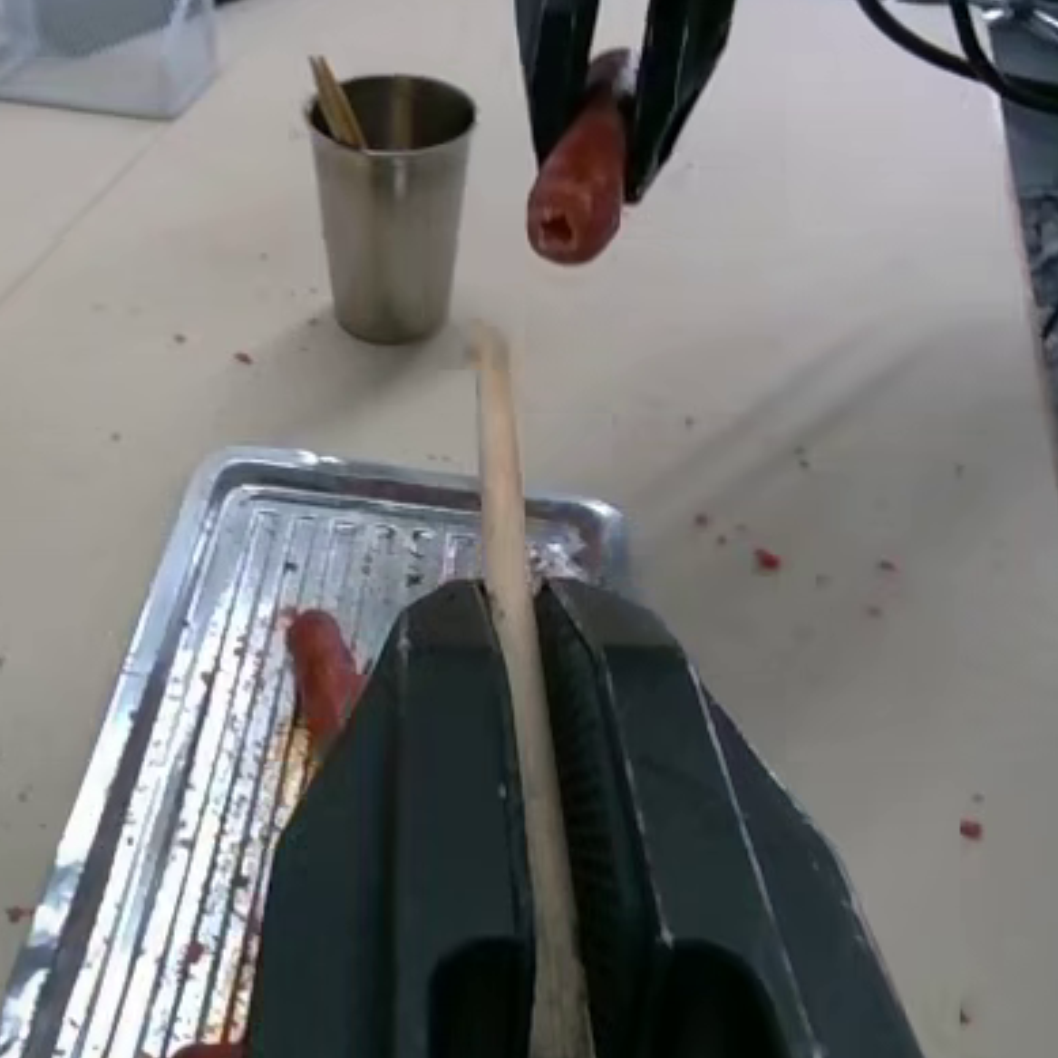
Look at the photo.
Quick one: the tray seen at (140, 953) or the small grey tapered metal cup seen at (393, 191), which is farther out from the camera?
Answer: The small grey tapered metal cup.
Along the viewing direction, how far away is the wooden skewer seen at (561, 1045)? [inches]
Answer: 2.6 inches.
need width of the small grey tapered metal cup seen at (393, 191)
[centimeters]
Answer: 4.9 centimeters.
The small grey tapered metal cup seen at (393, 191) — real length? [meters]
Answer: 0.093 meters.
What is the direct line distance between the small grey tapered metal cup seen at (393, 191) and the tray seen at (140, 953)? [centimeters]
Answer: 24.9 centimeters.
